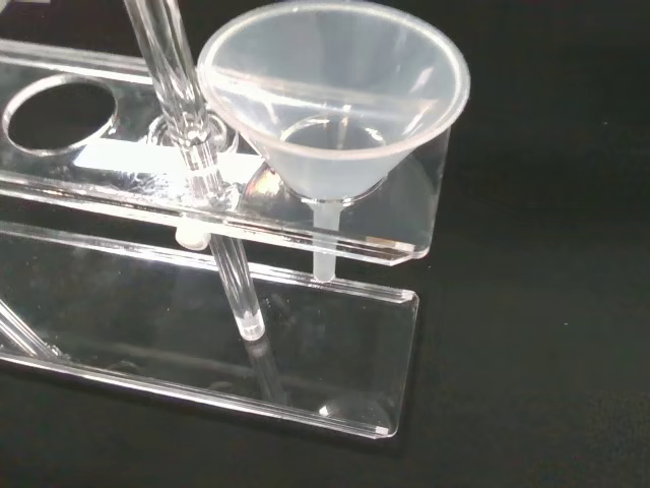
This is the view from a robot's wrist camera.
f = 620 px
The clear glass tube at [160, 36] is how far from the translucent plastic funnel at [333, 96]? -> 6.7 centimeters
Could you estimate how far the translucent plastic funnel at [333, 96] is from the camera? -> 24.0 centimeters
